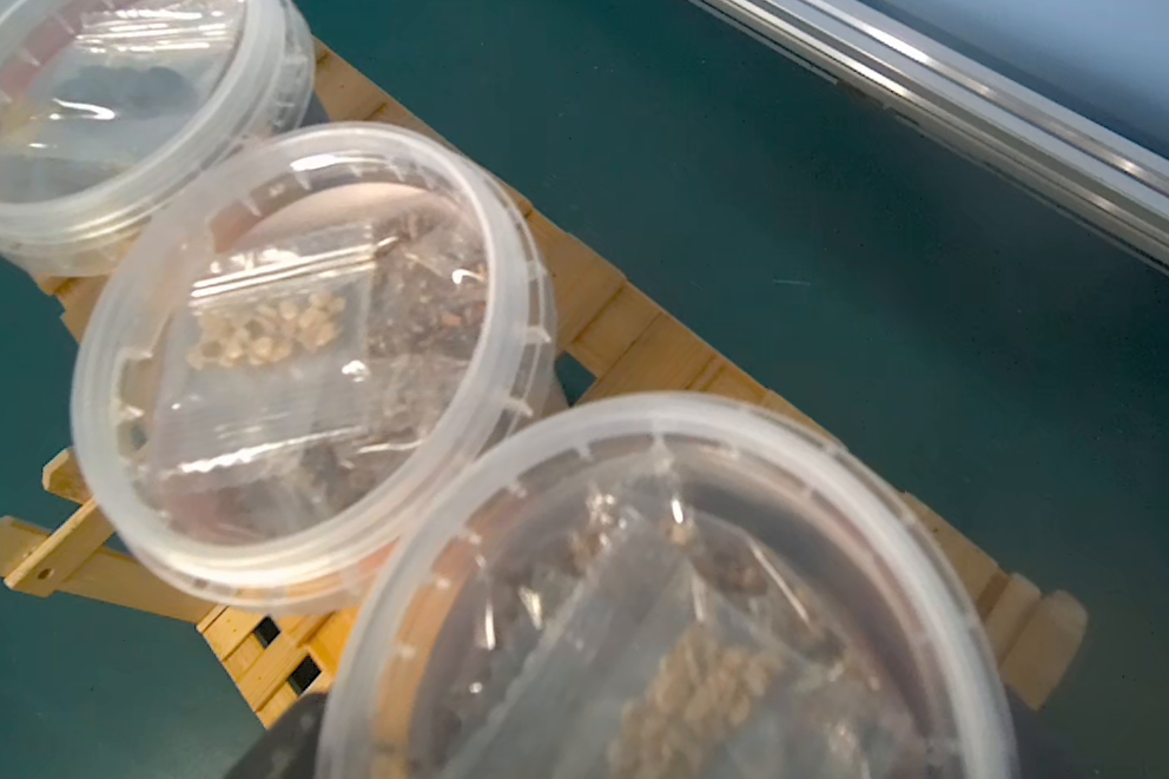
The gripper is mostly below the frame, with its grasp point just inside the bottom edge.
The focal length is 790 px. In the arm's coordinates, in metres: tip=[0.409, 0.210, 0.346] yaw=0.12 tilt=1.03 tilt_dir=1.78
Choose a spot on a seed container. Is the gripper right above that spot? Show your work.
Seed container: at (667, 728)
Where the gripper would land: (629, 741)
Error right in the image ≈ 0.006 m
Error up in the image ≈ 0.000 m
Image right, in the arm's axes = (cos(yaw), sin(yaw)) = (cos(0.12), sin(0.12)) = (0.993, 0.120)
Image up, in the arm's axes = (-sin(yaw), cos(yaw)) = (-0.120, 0.993)
Move = error right · image right + error up · image up = 0.006 · (0.993, 0.120) + 0.000 · (-0.120, 0.993) = (0.006, 0.001) m
New position = tip + move = (0.409, 0.210) + (0.006, 0.001) = (0.415, 0.211) m
Length of the move = √(0.006² + 0.001²) = 0.006 m
Lined up (within 0.02 m)? 0.006 < 0.02, so yes
